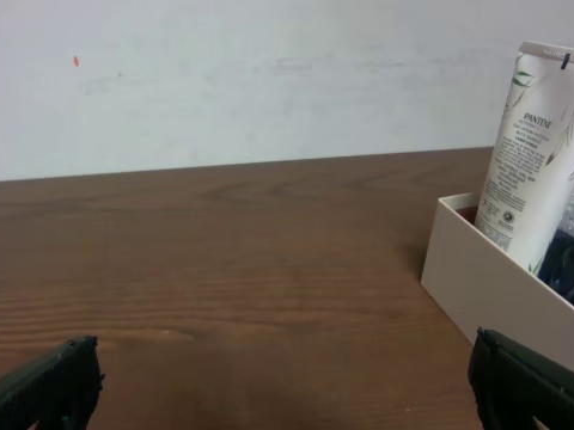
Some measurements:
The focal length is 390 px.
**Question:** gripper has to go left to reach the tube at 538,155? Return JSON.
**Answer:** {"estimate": false}

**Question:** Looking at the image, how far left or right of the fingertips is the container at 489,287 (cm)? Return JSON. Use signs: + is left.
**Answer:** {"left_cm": -14.9}

